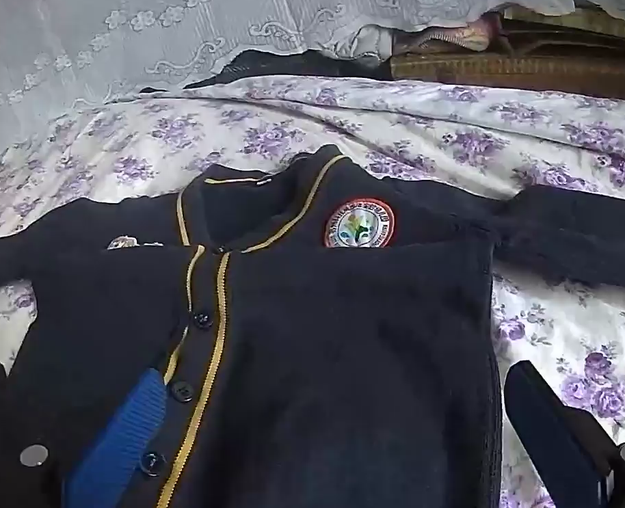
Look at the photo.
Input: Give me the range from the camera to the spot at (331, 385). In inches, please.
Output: Estimated at 8.5 in.
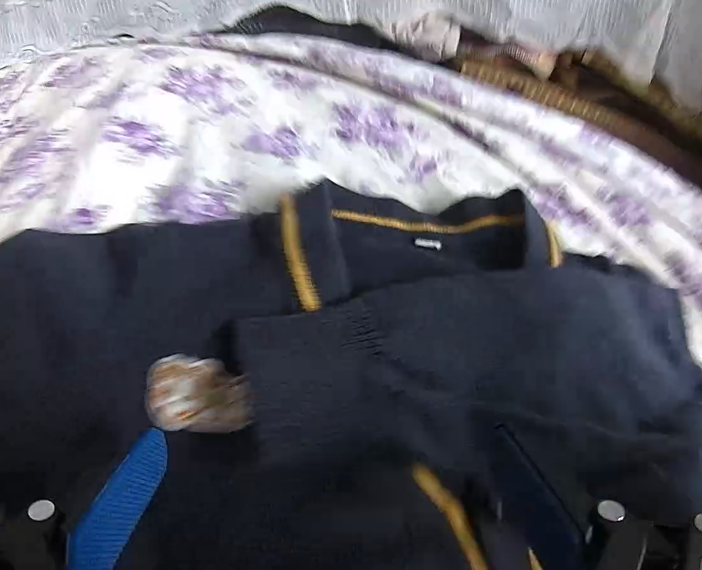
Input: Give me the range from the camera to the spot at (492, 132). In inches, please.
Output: Estimated at 11.7 in.
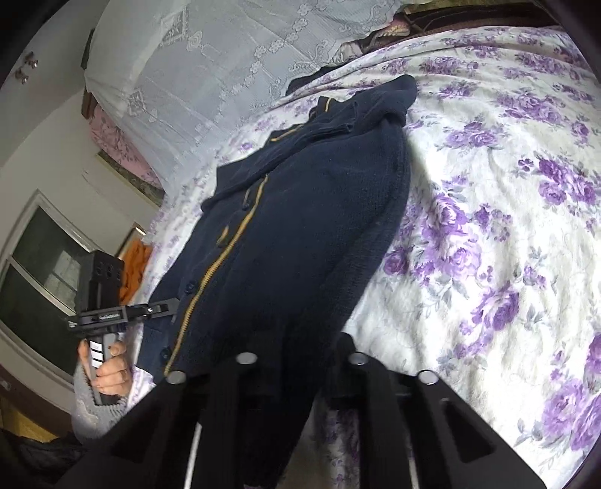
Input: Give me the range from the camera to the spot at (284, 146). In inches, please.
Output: Estimated at 10.9 in.
